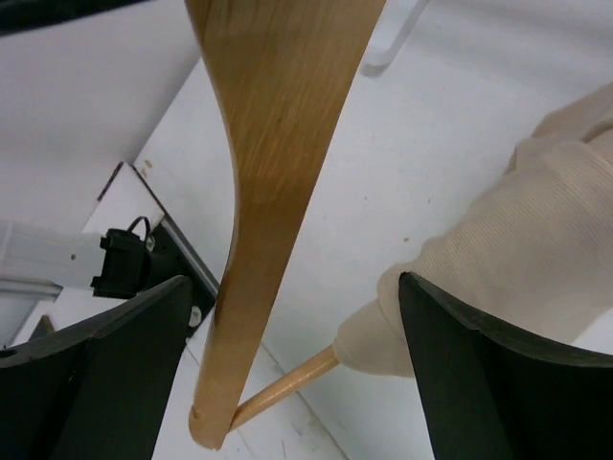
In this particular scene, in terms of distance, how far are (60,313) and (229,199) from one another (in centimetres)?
46.2

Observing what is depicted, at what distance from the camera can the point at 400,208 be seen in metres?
0.412

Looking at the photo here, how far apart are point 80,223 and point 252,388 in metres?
0.528

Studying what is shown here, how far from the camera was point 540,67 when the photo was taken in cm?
36.9

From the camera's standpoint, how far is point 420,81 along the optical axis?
438mm

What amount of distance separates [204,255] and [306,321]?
20.8 cm

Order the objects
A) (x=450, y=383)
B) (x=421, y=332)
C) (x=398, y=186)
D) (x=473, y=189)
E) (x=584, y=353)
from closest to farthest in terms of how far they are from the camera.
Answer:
(x=584, y=353), (x=450, y=383), (x=421, y=332), (x=473, y=189), (x=398, y=186)

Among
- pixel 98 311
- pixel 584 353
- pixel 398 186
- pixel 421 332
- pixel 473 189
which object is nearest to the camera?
pixel 584 353

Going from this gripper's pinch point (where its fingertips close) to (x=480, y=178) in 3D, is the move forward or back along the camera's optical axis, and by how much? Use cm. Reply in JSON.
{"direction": "forward", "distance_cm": 22.4}

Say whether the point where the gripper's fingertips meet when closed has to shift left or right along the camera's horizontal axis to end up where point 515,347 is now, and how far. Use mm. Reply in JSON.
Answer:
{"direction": "right", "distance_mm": 47}

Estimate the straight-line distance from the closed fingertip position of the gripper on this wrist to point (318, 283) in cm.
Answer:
29.8

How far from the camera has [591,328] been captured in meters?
0.296

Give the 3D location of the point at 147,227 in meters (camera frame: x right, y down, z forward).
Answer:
(-0.270, -0.009, 0.636)

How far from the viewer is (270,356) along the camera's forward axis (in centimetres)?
45.6

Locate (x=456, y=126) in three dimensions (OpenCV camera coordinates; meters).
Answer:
(0.157, -0.113, 0.401)

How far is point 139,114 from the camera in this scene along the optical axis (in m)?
0.696

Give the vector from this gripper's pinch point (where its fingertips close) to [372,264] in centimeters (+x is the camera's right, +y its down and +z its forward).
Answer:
(7.4, 1.6, 26.2)

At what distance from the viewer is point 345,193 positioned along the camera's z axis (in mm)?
456

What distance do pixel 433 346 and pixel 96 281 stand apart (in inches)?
17.31

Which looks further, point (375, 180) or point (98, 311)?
point (98, 311)

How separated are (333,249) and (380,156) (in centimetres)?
12.2

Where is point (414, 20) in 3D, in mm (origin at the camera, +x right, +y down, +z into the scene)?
(127, -255, 452)

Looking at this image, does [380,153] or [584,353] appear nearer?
[584,353]

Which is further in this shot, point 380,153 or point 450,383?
point 380,153

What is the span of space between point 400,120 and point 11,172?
0.632 meters

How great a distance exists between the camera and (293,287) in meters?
0.463

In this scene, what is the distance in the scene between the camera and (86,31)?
22.61 inches
